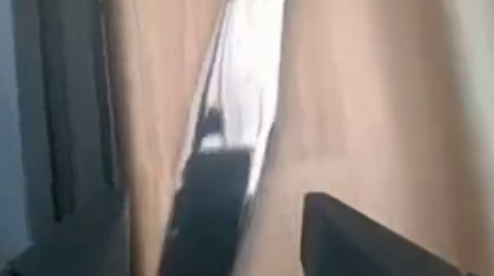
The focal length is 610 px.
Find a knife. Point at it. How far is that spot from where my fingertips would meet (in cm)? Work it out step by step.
Where the fingertips would meet: at (219, 233), depth ≈ 10.9 cm
Knife: at (231, 113), depth ≈ 14.3 cm
Forward = object depth − fingertip depth = 14.3 − 10.9 = 3.4 cm
Right of the fingertips ≈ 0.6 cm
Down from the fingertips ≈ -2.2 cm
Distance = √(forward² + right² + down²) = √(3.4² + 0.6² + (-2.2)²) = 4.1 cm
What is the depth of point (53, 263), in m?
0.077
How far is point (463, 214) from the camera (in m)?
0.141
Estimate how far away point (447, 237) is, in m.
0.141
